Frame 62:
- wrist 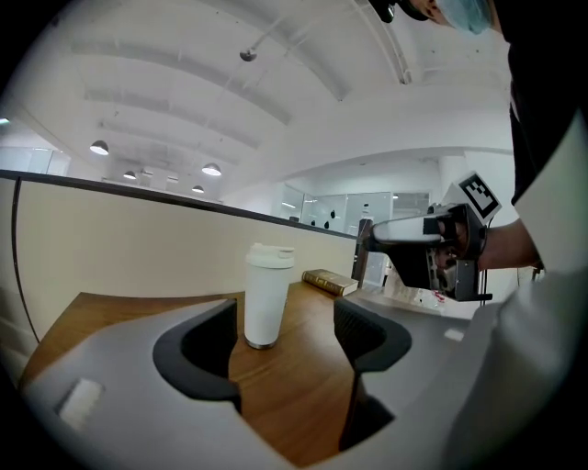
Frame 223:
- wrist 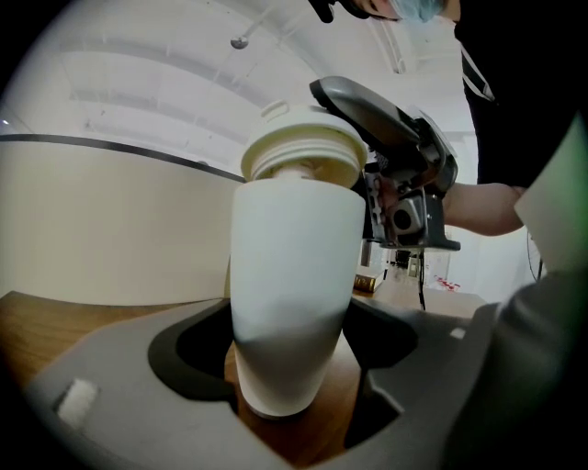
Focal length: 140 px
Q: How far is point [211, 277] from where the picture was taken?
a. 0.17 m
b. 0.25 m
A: b.
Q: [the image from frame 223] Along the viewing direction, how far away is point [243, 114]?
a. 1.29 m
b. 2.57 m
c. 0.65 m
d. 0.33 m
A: b.
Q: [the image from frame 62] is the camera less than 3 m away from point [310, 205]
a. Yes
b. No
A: b.
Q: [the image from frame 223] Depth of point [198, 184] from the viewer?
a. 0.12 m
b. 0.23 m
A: b.
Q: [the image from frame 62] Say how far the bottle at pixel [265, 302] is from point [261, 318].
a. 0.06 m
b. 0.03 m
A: b.
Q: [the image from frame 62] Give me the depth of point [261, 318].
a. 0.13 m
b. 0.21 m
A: b.
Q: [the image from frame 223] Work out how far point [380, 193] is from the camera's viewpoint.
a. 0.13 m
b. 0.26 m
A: a.
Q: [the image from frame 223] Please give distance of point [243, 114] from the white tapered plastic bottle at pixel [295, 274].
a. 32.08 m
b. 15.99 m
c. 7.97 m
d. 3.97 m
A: d.
